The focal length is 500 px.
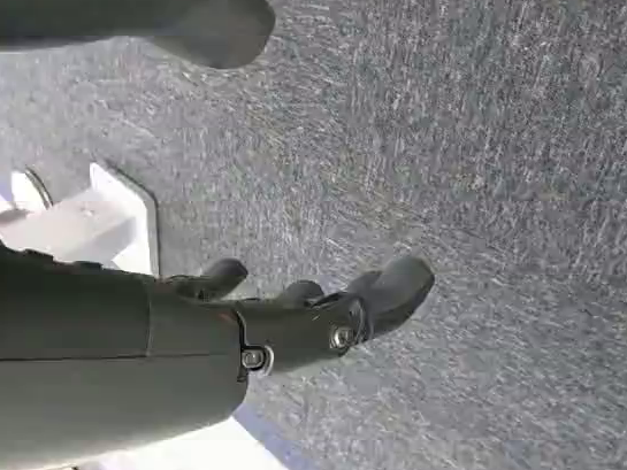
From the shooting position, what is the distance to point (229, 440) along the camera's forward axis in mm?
1439

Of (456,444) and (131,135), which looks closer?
(456,444)

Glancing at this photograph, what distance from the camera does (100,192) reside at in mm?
1435

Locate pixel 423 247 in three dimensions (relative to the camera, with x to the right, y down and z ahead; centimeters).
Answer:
(16.1, 1.9, 74.1)

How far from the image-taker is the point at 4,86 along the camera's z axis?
1765mm

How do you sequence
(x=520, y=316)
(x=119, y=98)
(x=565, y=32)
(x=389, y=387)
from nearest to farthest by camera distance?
(x=565, y=32), (x=520, y=316), (x=389, y=387), (x=119, y=98)

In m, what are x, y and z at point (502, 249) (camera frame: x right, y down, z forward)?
(0.244, 0.020, 0.656)

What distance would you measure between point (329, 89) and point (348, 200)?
17.7 centimetres

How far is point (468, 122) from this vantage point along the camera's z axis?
629 millimetres

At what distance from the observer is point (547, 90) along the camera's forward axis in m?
0.556

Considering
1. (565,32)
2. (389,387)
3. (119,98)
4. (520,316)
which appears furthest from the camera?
(119,98)

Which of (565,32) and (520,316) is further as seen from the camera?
(520,316)

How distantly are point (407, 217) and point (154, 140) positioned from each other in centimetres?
69.0

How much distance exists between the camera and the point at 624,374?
0.602m

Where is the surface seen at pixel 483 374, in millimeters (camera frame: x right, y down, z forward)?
(251, 207, 744)

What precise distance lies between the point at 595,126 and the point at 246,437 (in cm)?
115.5

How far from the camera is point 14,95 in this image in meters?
1.720

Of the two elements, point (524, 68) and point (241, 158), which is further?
point (241, 158)

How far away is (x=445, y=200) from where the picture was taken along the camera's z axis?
690 millimetres

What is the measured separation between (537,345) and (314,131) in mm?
455

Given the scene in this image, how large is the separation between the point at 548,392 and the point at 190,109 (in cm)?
81.6

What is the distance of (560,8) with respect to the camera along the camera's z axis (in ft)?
1.710

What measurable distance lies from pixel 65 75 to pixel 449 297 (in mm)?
1232
